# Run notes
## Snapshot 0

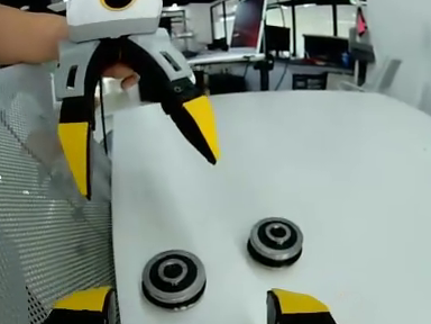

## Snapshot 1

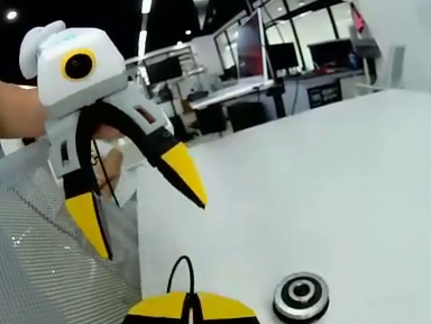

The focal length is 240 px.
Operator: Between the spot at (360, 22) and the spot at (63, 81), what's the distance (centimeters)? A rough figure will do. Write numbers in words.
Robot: Two hundred thirty-eight centimetres
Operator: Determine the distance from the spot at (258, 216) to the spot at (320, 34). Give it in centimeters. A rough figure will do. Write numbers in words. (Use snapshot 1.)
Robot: Three hundred forty-two centimetres
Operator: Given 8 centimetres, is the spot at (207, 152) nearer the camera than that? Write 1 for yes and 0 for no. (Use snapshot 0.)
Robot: 0
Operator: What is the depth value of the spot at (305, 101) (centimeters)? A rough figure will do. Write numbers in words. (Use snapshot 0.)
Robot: Sixty centimetres
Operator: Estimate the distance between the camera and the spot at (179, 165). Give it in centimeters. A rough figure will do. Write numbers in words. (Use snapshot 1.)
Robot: Sixteen centimetres
